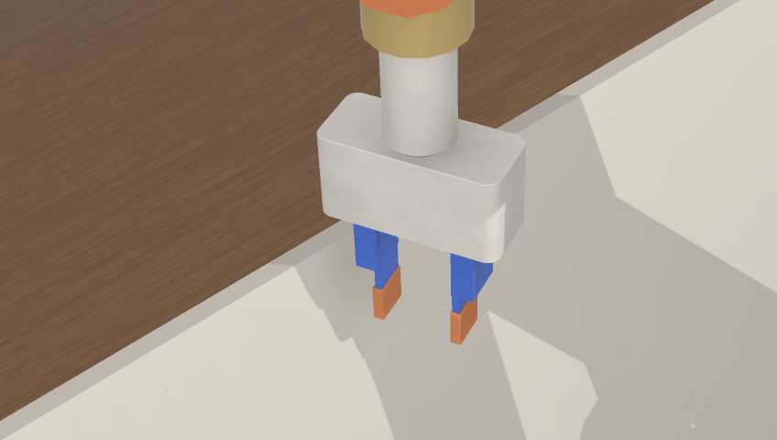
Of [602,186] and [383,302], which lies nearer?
[383,302]

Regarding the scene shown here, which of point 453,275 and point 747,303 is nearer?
point 453,275

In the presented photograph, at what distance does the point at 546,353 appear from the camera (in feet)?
3.747

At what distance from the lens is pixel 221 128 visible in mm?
3416

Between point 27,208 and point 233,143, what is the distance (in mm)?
451

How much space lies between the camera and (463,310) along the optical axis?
3.182 ft

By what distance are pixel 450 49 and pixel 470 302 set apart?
0.658 ft

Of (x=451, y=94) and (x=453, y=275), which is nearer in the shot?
(x=451, y=94)

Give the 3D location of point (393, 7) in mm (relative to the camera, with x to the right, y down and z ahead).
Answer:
(3, -107, 792)

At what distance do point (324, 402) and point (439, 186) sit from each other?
0.210 metres

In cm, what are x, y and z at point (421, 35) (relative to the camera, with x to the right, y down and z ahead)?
(1.8, -9.7, 82.4)

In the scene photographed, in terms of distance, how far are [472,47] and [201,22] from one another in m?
0.926

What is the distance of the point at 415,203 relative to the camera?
90.6cm

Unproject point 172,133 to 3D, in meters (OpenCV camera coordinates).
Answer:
(-0.476, -0.191, 3.465)

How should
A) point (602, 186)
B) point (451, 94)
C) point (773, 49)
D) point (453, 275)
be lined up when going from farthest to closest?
1. point (773, 49)
2. point (602, 186)
3. point (453, 275)
4. point (451, 94)

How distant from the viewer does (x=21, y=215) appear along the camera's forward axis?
10.762ft

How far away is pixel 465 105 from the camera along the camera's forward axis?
319.1 cm

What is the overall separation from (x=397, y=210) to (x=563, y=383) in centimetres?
30.1

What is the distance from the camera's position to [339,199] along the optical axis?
0.933 metres

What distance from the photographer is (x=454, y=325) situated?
97.4 cm

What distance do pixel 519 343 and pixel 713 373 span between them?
0.219 m

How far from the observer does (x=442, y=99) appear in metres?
0.867

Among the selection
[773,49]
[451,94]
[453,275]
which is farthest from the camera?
[773,49]
